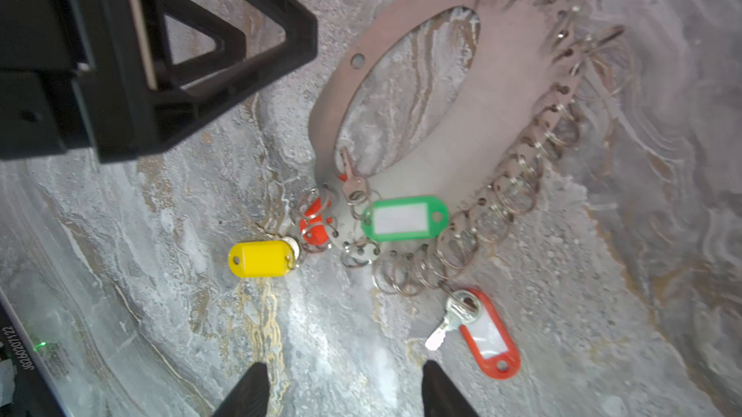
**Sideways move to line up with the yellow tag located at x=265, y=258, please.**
4.8 centimetres left, approximately.

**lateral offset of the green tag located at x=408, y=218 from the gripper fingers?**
4.0 centimetres right, roughly.

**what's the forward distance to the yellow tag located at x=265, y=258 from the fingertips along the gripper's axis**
Looks like 9.2 centimetres.

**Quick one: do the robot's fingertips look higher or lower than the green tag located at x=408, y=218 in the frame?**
In the frame, the robot's fingertips appear lower than the green tag located at x=408, y=218.

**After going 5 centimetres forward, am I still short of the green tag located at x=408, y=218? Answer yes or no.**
yes

